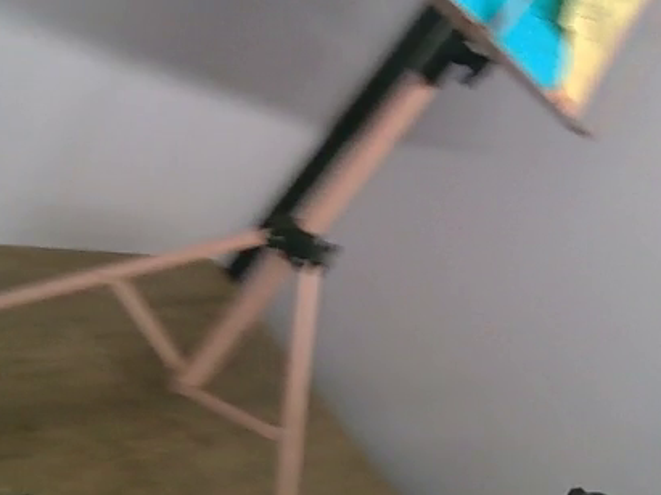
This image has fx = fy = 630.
Question: Check which of the spot at pixel (470,426) and the spot at pixel (139,486) is farther from the camera.
Answer: spot at pixel (470,426)

Question: The spot at pixel (386,118) — depth? Answer in centimetres. Leave out the unit.
Answer: 53.1

Question: Need to know if the spot at pixel (4,372) is further from the camera than the spot at pixel (356,139). Answer yes or no.
Answer: no

Question: the spot at pixel (367,441) further than 200 cm from cam
Answer yes or no.
Answer: no

Question: Could you tell me how far apart the spot at pixel (4,372) and the spot at pixel (367,441) really are? Answer in centimetres. Leave out the unit.
Answer: 51.4

Question: Less than 200 cm between the lens and the spot at pixel (571,147)? Answer yes or no.
Answer: yes

